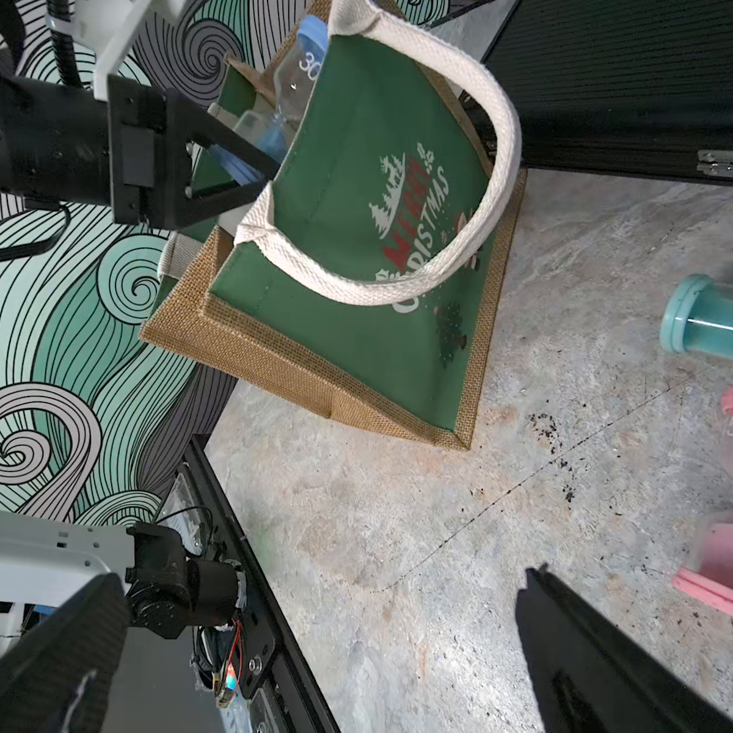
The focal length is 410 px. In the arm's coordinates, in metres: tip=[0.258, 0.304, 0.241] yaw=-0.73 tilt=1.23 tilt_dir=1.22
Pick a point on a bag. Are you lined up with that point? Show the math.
Bag: pixel (383, 204)
Where the gripper would land, going straight down: (624, 642)
Gap right in the image ≈ -0.009 m
Gap up in the image ≈ 0.216 m
Image right, in the arm's axes = (cos(yaw), sin(yaw)) = (cos(-0.73), sin(-0.73)) = (0.745, -0.667)
Image up, in the arm's axes = (-sin(yaw), cos(yaw)) = (0.667, 0.745)
Move = gap right × image right + gap up × image up = -0.009 × (0.745, -0.667) + 0.216 × (0.667, 0.745) = (0.137, 0.167) m
Goal = tip + move = (0.258, 0.304) + (0.137, 0.167) = (0.395, 0.471) m
Distance to move = √(0.137² + 0.167²) = 0.216 m
Lined up (within 0.02 m)? 0.216 ≥ 0.02, so no
